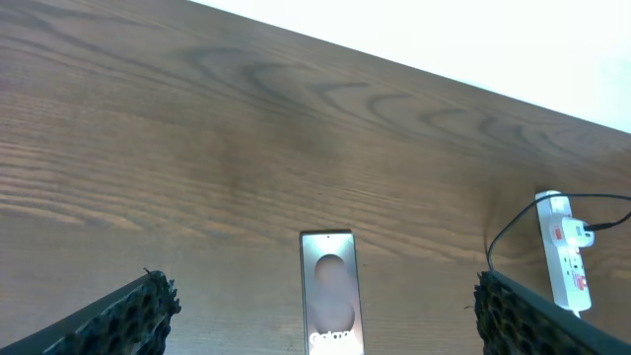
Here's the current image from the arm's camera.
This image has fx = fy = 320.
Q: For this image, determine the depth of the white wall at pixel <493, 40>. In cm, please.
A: 53.3 cm
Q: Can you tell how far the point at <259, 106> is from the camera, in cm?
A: 46.8 cm
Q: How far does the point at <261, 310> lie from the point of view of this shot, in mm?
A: 390 mm
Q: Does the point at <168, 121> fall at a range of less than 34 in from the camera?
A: yes
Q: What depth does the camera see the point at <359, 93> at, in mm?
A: 537 mm
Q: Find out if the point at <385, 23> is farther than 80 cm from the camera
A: no
